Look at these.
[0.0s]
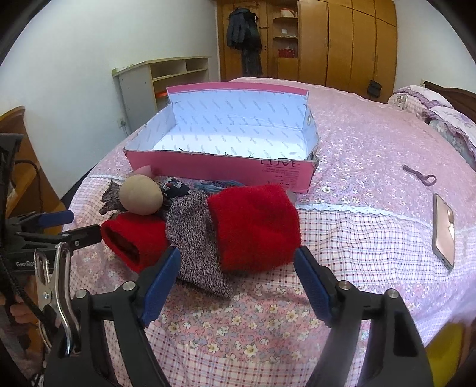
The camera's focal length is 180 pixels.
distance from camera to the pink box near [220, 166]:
8.8 inches
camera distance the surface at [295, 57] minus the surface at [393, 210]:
74.6 inches
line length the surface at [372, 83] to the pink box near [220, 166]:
117.0 inches
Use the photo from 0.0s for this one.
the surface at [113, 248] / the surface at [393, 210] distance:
13.3 inches
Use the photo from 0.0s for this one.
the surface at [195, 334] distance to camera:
5.0 inches
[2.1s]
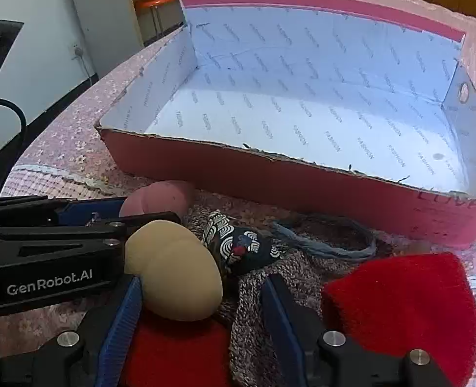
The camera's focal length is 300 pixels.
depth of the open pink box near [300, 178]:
6.4 inches
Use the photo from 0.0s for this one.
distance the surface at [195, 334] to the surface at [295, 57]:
124.6 inches
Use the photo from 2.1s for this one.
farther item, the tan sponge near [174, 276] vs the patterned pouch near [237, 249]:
the patterned pouch
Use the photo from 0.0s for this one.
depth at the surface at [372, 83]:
67.7 inches
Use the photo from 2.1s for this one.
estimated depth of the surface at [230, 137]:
9.2 inches
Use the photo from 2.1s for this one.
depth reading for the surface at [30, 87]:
42.9 inches
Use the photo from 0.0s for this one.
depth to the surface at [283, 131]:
12.7 inches
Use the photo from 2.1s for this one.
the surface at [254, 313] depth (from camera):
4.7 inches
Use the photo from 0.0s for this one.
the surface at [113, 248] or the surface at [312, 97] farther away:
the surface at [312, 97]
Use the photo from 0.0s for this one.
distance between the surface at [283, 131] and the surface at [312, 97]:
21.4 inches
